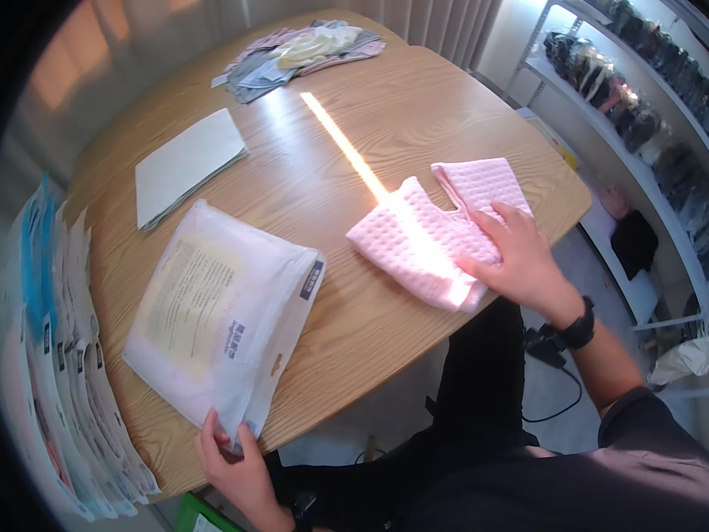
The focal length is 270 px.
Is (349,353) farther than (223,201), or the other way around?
(223,201)

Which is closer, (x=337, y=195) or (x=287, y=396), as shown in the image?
(x=287, y=396)

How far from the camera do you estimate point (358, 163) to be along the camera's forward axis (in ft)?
1.31

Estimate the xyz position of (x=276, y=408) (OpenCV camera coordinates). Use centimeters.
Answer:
(-10.2, 17.1, 29.3)

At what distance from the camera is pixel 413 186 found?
13.97 inches

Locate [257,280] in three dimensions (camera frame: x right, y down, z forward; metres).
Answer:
(-0.114, 0.016, 0.306)

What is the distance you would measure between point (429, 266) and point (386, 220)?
81 mm

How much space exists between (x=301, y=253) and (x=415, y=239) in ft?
0.46

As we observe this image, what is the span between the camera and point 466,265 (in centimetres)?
31.4

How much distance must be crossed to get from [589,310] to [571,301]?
0.04 meters

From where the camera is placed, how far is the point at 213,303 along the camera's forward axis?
0.973 feet

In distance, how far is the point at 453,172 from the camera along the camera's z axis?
359 millimetres

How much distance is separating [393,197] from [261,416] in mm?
331

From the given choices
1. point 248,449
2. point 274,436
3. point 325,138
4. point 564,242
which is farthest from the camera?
point 564,242

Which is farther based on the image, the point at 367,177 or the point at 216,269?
the point at 367,177

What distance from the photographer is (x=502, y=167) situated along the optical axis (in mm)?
365

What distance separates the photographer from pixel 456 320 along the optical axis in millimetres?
319

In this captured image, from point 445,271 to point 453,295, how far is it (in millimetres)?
30

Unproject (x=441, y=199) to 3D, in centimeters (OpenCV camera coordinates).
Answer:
(12.3, -9.8, 37.3)

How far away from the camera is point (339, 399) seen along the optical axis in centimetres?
29.7

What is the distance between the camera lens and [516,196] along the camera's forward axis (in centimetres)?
35.3

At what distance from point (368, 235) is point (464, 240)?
12.3 cm

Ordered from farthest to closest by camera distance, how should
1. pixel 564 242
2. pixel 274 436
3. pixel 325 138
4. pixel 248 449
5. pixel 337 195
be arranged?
1. pixel 564 242
2. pixel 325 138
3. pixel 337 195
4. pixel 274 436
5. pixel 248 449
